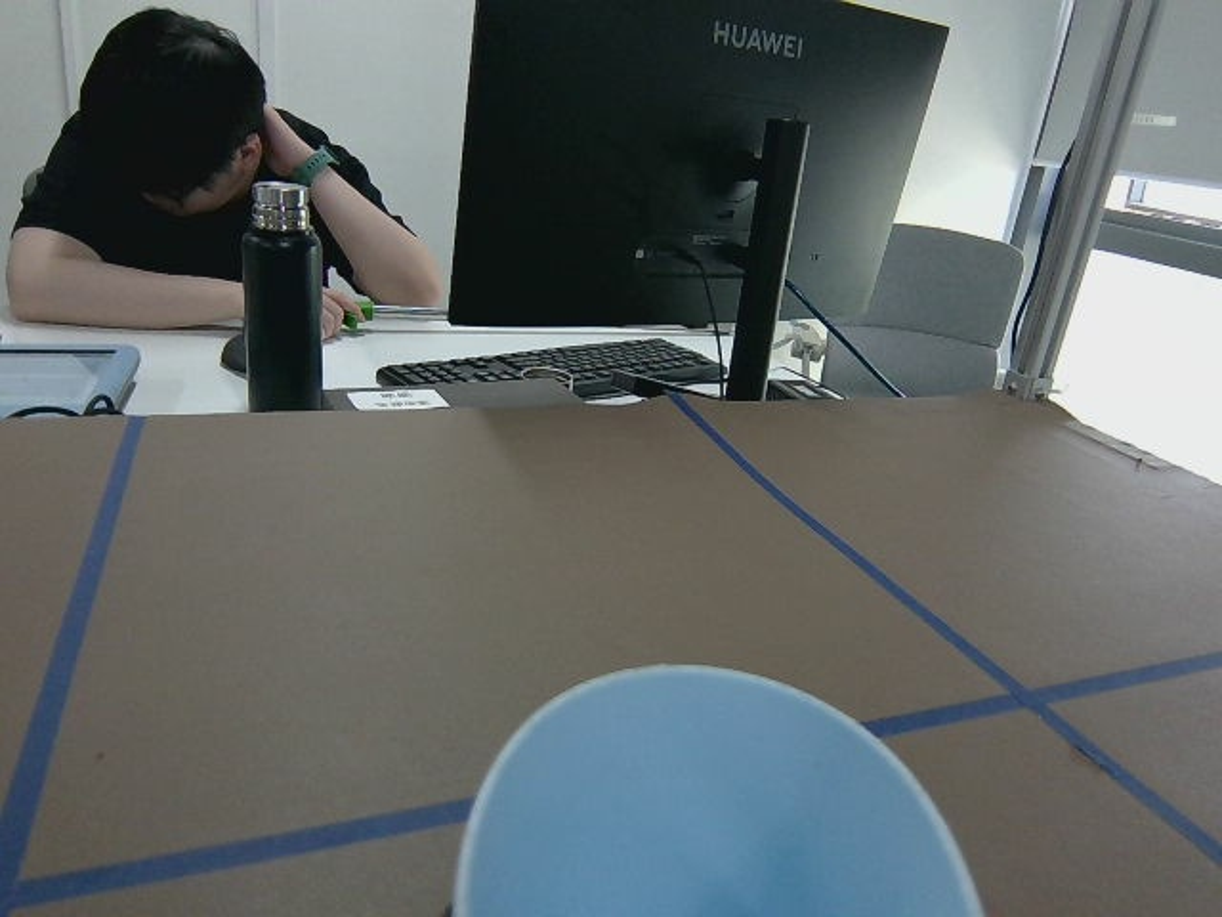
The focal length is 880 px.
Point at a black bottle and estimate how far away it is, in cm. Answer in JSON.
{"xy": [281, 253], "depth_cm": 80.7}
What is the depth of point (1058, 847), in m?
0.322
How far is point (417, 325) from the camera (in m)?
1.198
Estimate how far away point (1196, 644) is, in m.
0.470
